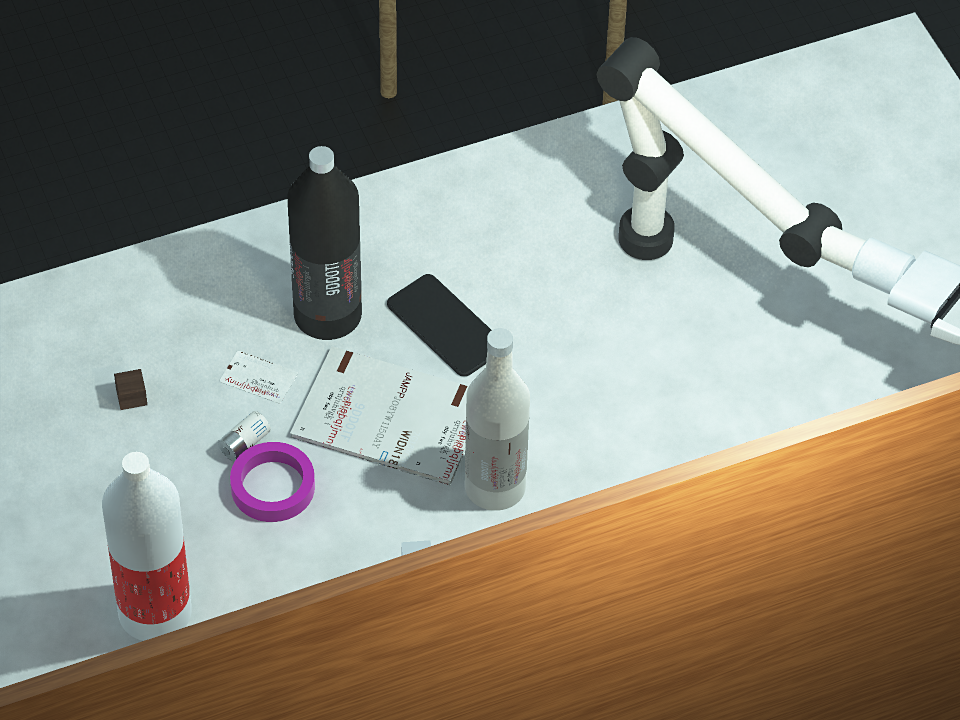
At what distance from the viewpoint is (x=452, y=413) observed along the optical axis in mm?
3845

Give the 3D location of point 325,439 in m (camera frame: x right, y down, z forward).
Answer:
(-0.192, 0.099, 3.818)

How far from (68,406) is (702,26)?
184.7 cm

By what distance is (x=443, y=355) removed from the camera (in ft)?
12.799

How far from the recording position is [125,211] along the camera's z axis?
5066mm

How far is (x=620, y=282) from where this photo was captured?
3987mm

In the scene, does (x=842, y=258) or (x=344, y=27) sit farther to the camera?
(x=344, y=27)

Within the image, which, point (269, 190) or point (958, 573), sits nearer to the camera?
point (958, 573)

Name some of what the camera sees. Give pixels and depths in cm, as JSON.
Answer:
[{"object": "bottle", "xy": [497, 429], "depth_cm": 363.2}, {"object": "cube", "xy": [130, 389], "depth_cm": 382.9}]

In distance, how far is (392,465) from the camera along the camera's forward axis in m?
3.804

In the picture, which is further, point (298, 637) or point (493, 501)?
point (493, 501)

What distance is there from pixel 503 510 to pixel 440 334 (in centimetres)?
27.6

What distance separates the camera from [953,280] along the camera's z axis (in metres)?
3.714

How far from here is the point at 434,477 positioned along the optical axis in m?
3.792

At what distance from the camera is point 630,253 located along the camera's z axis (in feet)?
13.138

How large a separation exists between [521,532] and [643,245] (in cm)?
101.1

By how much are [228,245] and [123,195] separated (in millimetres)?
1111

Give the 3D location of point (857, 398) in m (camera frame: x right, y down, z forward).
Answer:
(0.478, 0.049, 3.881)
